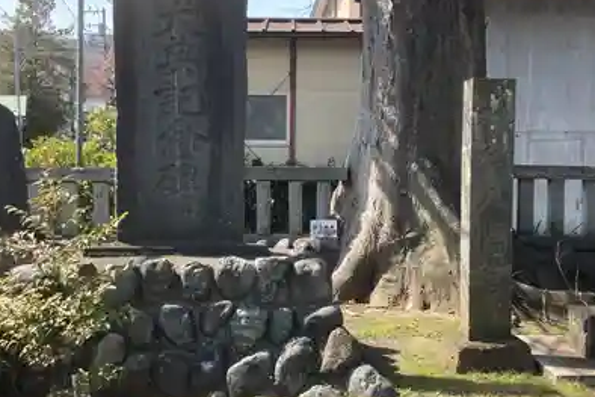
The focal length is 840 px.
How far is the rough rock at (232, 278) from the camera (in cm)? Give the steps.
Edge pixels: (235, 257), (235, 300)
True size ≈ 29.3 cm
Size in the image = 300 - 257 = 43 px
Depth = focal length · true size / size in the image = 840 · 29.3 / 43 = 572.4 cm
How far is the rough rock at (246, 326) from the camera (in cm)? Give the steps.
Edge pixels: (243, 306), (243, 353)
True size ≈ 31.7 cm
Size in the image = 353 - 306 = 47 px
Depth = focal length · true size / size in the image = 840 · 31.7 / 47 = 566.6 cm
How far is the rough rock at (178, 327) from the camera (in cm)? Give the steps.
Edge pixels: (176, 304), (176, 345)
True size ≈ 27.6 cm
Size in the image = 345 - 304 = 41 px
Depth = focal length · true size / size in the image = 840 · 27.6 / 41 = 565.5 cm
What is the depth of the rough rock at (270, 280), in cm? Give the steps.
Edge pixels: (272, 256), (272, 303)
True size ≈ 32.3 cm
Size in the image = 303 - 256 = 47 px
Depth = focal length · true size / size in the image = 840 · 32.3 / 47 = 577.3 cm
